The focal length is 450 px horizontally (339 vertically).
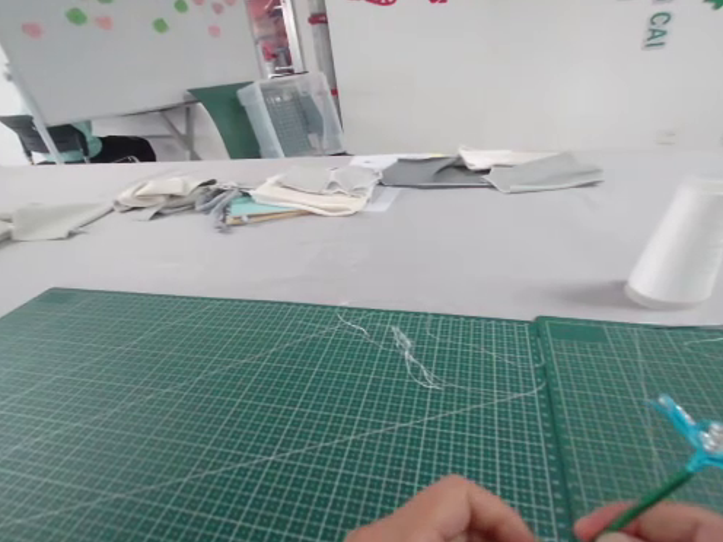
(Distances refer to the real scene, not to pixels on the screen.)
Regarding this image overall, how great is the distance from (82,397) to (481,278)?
0.45m

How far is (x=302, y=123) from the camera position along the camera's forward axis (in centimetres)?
264.4

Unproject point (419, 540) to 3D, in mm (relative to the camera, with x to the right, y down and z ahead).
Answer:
(21, 132, 185)

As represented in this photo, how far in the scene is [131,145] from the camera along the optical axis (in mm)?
4095

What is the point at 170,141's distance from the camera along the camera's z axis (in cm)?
375.3

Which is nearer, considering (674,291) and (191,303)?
(674,291)

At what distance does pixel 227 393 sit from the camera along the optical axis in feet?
1.33

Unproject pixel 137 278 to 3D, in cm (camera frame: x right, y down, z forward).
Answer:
(-31.9, 1.2, 63.6)

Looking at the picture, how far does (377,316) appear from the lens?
0.49 metres

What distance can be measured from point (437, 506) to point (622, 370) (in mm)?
275

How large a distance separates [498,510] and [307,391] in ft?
0.72

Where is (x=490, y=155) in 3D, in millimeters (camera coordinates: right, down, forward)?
(266, -317, 912)

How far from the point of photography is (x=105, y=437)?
1.234ft

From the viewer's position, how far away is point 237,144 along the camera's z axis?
7.761 feet

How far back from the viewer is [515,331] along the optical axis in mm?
451

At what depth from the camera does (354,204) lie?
0.79 m

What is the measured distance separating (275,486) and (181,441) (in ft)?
0.30

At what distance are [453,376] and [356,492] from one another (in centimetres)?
13.9

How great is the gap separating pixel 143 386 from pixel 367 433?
0.22 meters
